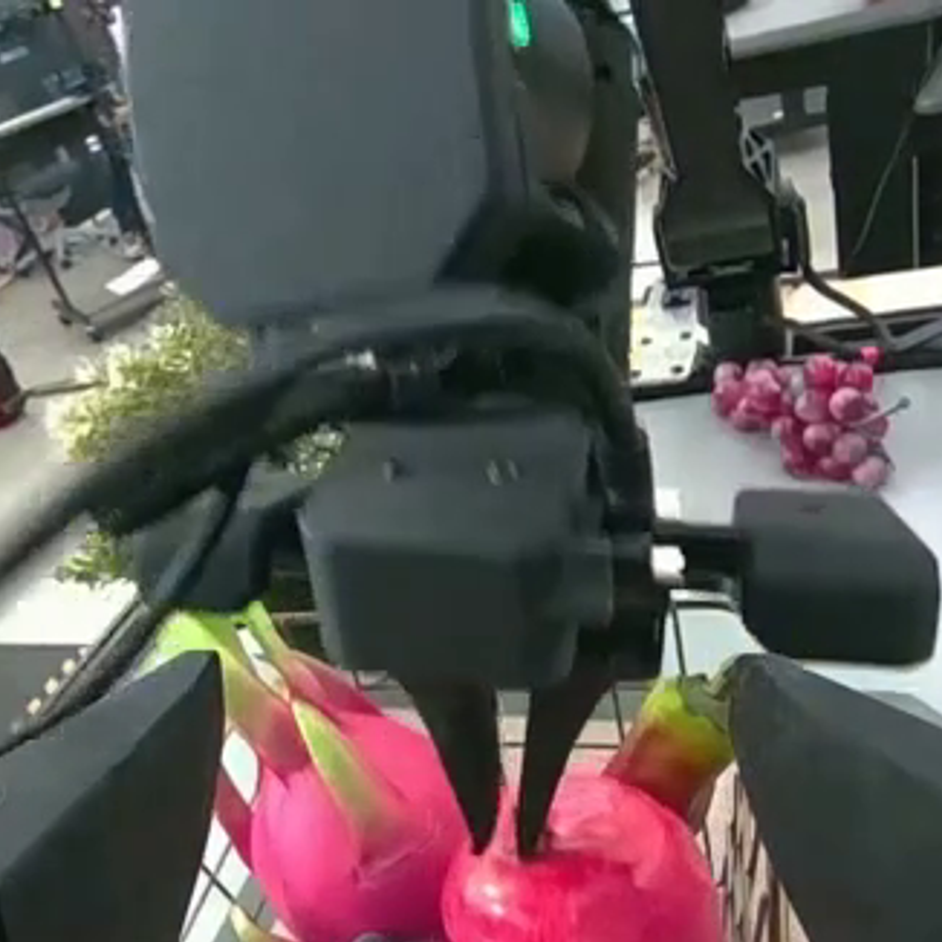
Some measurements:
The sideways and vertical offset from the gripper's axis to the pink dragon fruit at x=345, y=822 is 2.7 centimetres left and 14.1 centimetres down.
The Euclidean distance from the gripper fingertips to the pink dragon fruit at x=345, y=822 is 21.5 centimetres.
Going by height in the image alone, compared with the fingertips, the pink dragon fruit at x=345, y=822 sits lower.
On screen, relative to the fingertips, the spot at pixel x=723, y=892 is lower.
